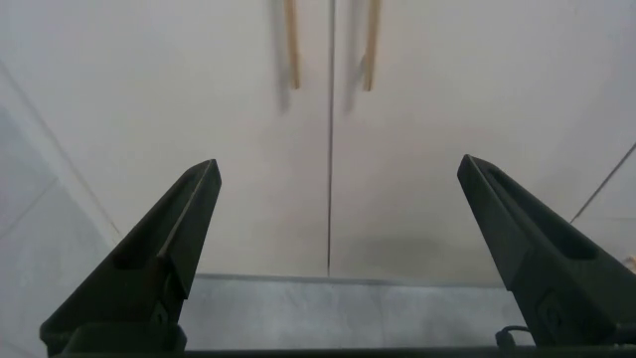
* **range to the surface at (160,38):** 33.6 centimeters.
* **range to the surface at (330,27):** 32.2 centimeters.
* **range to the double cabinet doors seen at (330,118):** 40.0 centimeters.
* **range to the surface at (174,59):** 35.2 centimeters.
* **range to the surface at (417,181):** 46.7 centimeters.
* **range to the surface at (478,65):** 34.2 centimeters.
